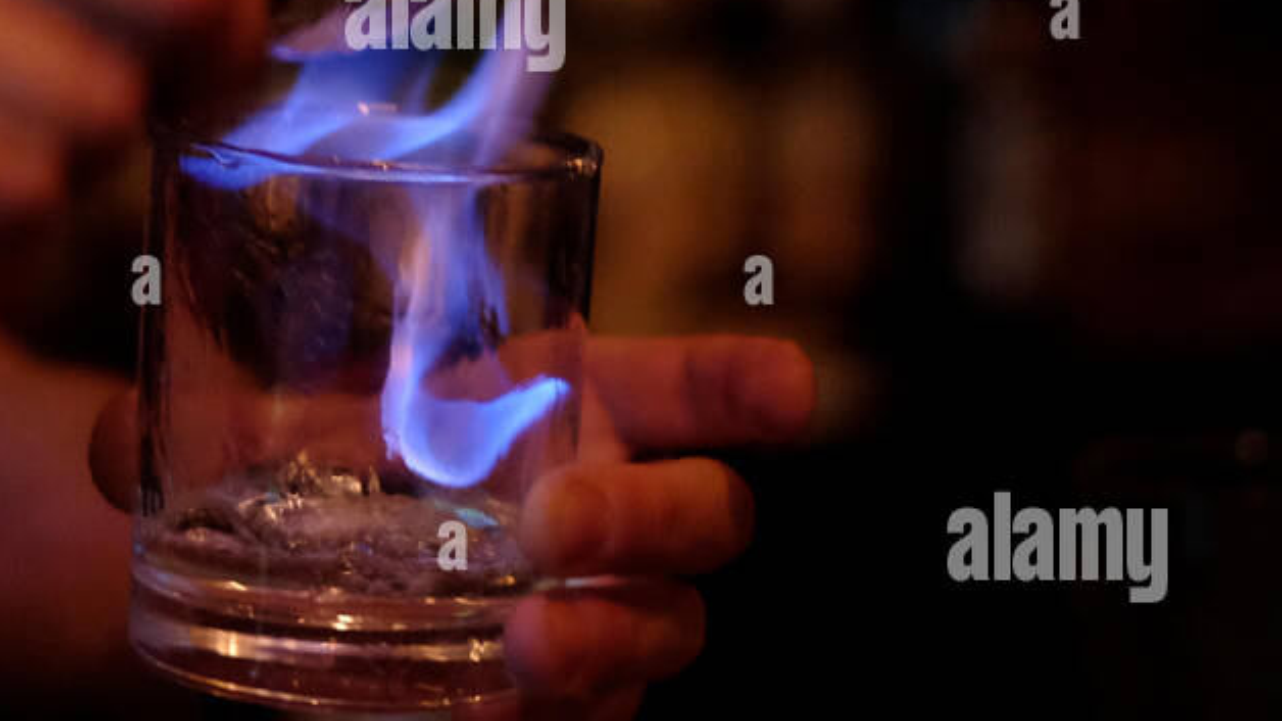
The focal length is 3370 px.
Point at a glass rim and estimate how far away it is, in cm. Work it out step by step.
Pixel: (405, 170)
Endpoints: (156, 143), (603, 166)
Apparent span = √((603 − 156)² + (166 − 143)²) = 448 px
Actual span ≈ 8.1 cm
Depth = focal length × actual span / apparent span = 3370 × 8.1 / 448 = 60.9 cm
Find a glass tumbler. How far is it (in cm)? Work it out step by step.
Pixel: (356, 411)
Endpoints: (276, 699), (419, 162)
Apparent span = √((419 − 276)² + (699 − 162)²) = 556 px
Actual span ≈ 9.9 cm
Depth = focal length × actual span / apparent span = 3370 × 9.9 / 556 = 60.0 cm
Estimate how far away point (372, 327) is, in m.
0.59
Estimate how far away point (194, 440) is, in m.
0.61
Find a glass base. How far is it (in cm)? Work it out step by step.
Pixel: (319, 644)
Endpoints: (133, 626), (501, 662)
Apparent span = √((501 − 133)² + (662 − 626)²) = 370 px
Actual span ≈ 6.5 cm
Depth = focal length × actual span / apparent span = 3370 × 6.5 / 370 = 59.2 cm
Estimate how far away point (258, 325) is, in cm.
59.6
